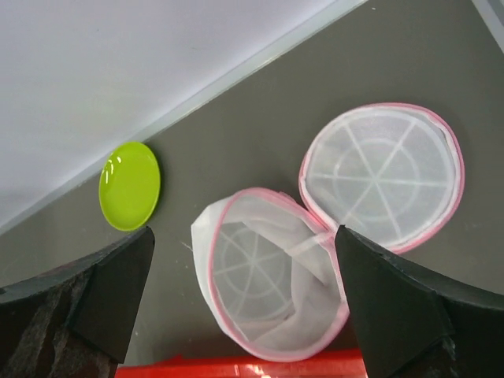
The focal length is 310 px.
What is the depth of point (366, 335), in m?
0.112
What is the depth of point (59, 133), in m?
0.504
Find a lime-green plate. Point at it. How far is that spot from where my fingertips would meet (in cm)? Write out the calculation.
Where the fingertips would meet: at (244, 233), depth ≈ 14.9 cm
Lime-green plate: at (130, 179), depth ≈ 53.1 cm
Forward = object depth - fingertip depth = 53.1 - 14.9 = 38.2 cm
Right of the fingertips ≈ -20.6 cm
Down from the fingertips ≈ -4.2 cm
Distance = sqrt(forward^2 + right^2 + down^2) = sqrt(38.2^2 + (-20.6)^2 + (-4.2)^2) = 43.6 cm
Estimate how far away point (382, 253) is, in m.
0.108
